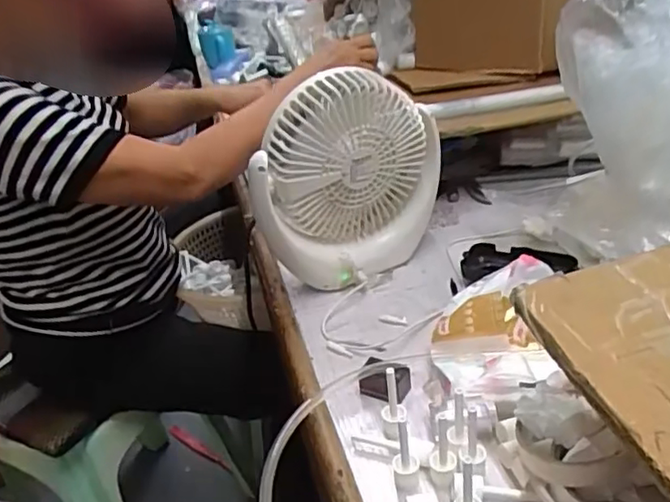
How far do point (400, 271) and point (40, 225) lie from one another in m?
0.440

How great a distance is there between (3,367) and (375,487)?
810 mm

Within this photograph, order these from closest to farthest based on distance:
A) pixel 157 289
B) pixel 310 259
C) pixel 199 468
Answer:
pixel 310 259, pixel 157 289, pixel 199 468

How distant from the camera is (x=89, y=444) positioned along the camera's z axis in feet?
3.142

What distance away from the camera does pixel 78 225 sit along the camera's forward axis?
2.586 feet

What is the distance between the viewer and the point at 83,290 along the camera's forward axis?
2.827ft

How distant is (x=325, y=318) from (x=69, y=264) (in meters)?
0.406

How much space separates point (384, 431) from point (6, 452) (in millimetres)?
730

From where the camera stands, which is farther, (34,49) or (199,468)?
(199,468)

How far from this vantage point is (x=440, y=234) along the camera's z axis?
75.0 cm

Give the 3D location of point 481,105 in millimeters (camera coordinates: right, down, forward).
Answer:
(173, -172, 746)

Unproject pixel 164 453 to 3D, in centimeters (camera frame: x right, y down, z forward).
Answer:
(-39.4, 46.9, 146.6)

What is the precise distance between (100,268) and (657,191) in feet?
2.249

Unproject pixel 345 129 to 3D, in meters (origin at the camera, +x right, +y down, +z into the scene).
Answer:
(0.010, -0.113, 0.592)

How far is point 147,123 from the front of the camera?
3.437 ft

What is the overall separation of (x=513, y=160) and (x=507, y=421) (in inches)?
18.85

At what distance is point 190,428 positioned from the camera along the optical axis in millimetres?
1439

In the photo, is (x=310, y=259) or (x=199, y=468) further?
(x=199, y=468)

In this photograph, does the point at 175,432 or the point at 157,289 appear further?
the point at 175,432

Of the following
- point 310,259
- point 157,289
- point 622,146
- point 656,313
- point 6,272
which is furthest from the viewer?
point 157,289

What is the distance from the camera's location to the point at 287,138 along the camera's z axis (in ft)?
1.938

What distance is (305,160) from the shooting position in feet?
1.974

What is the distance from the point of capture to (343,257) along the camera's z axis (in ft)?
2.180
